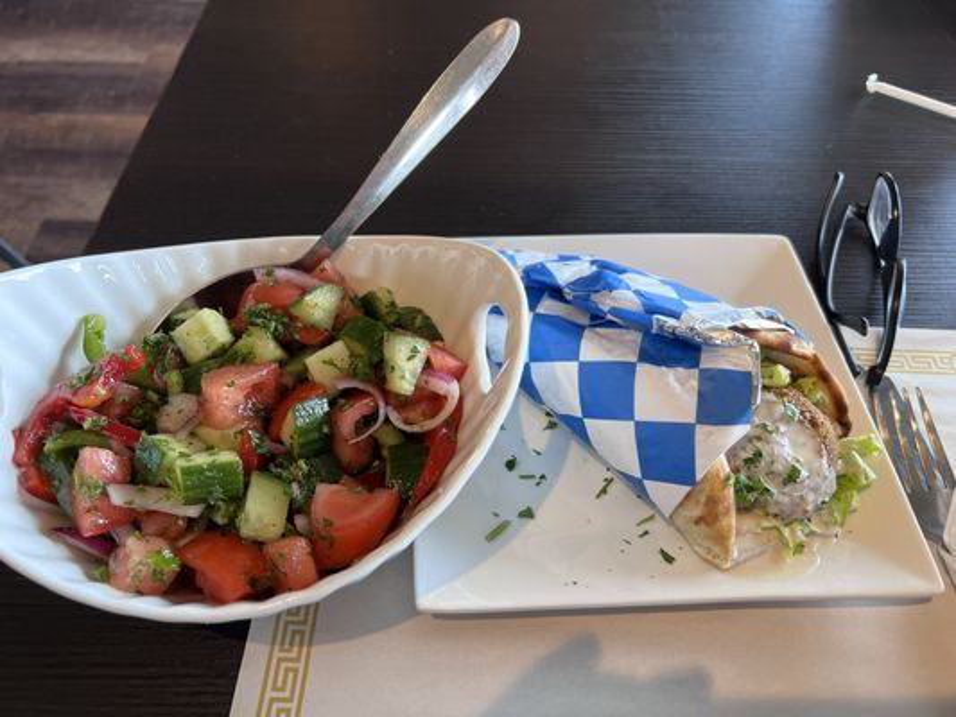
<question>Tell me how far it is between the fork seen at column 915, row 454 and the metal spoon seen at column 400, row 147. Give it in meters. Leave out the unit.</question>
<answer>0.302</answer>
<question>The fork seen at column 915, row 454 less wide than 0.041 m? (Y/N)</question>
<answer>Y.</answer>
<question>Depth to the black eyeglasses seen at column 885, row 259, please. Give it in meters. Leave out the unit.</question>
<answer>0.568</answer>
<question>Does the white square plate seen at column 612, row 526 measure wider than 0.4 m across? (Y/N)</question>
<answer>N.</answer>
<question>What's the range from the camera to the white square plate seen at column 612, row 526 (meters)? Leave out the unit.</question>
<answer>0.453</answer>
